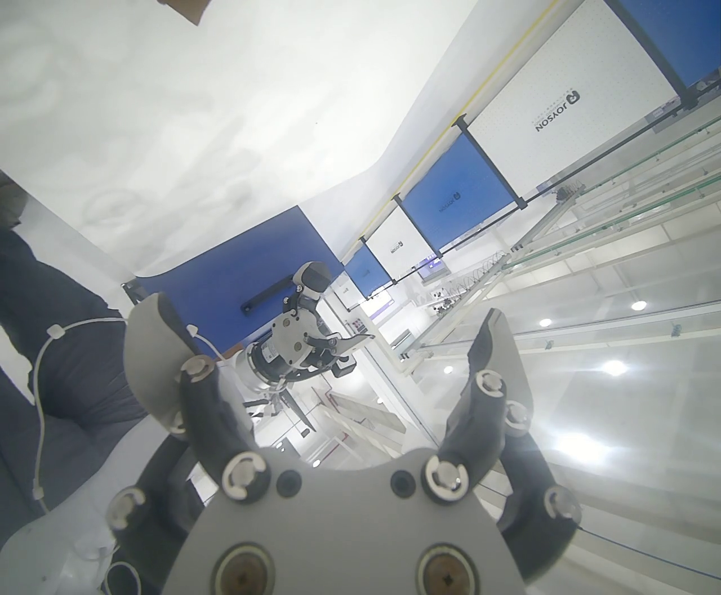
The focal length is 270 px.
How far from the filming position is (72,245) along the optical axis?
1060mm

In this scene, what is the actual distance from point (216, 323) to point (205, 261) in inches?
5.29

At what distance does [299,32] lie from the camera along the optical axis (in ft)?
0.840

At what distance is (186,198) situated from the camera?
1.183 feet

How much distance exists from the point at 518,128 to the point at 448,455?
10.518 ft

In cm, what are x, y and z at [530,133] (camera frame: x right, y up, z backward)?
(162.5, 147.9, -232.8)

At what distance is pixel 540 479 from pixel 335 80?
17.60 inches

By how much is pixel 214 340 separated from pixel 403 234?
399.2cm

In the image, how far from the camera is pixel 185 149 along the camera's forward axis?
11.55 inches

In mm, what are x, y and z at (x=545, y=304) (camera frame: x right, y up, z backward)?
(3793, -139, -5118)

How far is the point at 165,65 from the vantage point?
0.205 metres

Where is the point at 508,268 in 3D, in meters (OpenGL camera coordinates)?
(3.523, 0.641, -5.906)

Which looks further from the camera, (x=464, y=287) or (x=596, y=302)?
(x=464, y=287)

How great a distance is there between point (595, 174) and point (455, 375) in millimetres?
4546

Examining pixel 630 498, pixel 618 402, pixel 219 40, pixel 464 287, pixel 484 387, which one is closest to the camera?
pixel 484 387

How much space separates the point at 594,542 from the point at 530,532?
5101 mm

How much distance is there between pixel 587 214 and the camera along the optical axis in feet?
15.376

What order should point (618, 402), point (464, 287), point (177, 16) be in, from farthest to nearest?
point (464, 287) → point (618, 402) → point (177, 16)

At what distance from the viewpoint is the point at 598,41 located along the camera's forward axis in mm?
1664

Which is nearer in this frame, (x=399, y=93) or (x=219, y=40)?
(x=219, y=40)

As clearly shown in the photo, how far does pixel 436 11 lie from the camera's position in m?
0.339

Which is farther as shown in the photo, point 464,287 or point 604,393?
point 464,287

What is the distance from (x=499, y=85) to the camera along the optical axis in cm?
239.1
